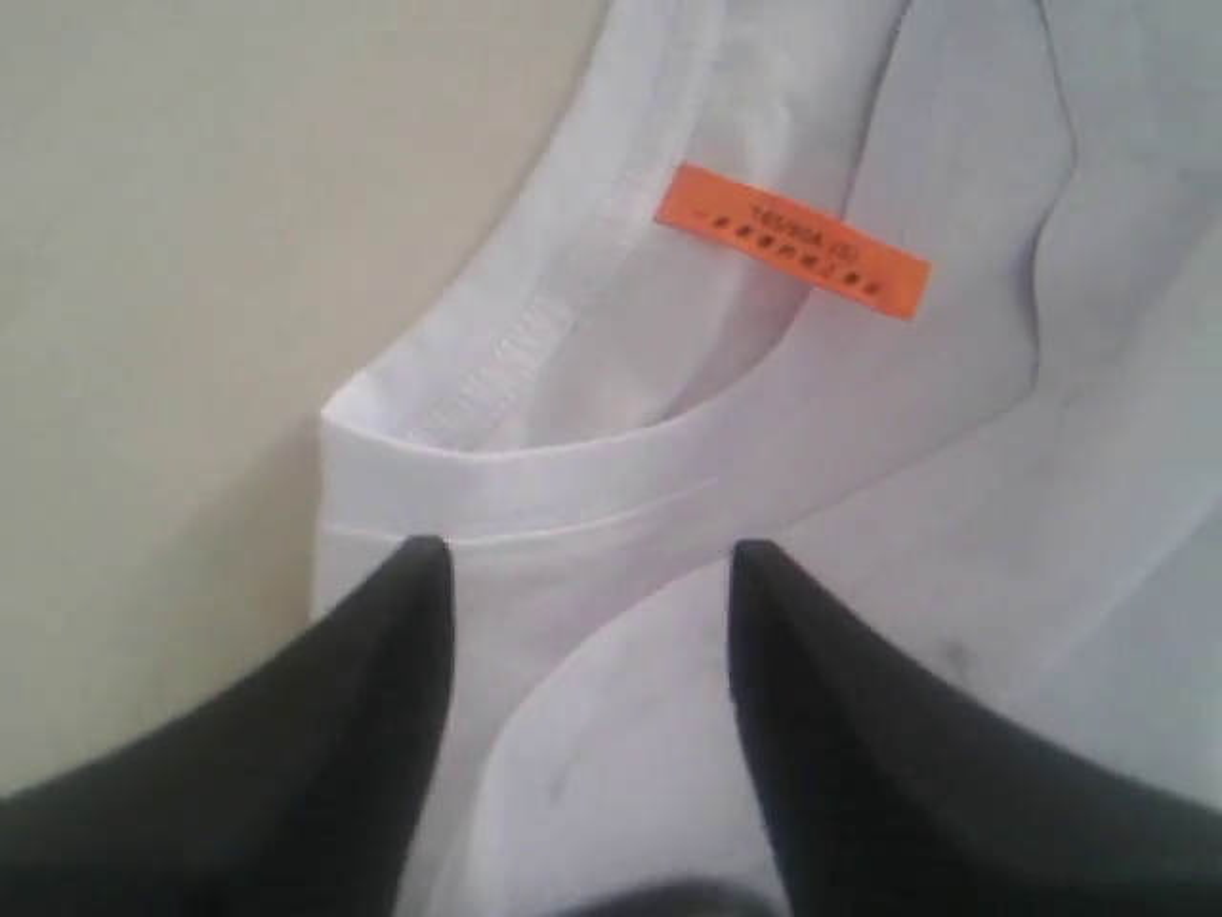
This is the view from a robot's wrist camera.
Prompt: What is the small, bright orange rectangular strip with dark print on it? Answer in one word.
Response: Tag

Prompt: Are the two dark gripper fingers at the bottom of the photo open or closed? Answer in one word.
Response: Open

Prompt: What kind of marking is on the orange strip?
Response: Dark printed characters

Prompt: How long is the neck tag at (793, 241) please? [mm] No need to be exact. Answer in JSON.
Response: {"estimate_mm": 57}

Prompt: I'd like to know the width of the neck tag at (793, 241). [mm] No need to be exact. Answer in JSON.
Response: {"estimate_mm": 13}

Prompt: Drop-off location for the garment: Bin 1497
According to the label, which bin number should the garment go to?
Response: Bin 1497

